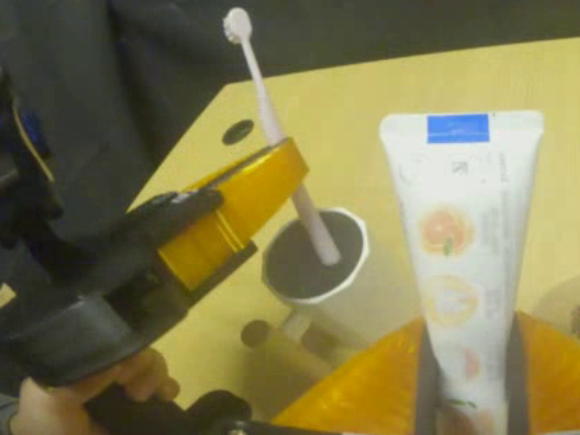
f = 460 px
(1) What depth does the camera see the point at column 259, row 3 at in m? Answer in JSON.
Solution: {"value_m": 0.667}
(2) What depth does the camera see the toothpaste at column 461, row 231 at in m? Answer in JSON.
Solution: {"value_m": 0.093}
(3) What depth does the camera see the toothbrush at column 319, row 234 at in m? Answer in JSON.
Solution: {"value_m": 0.262}
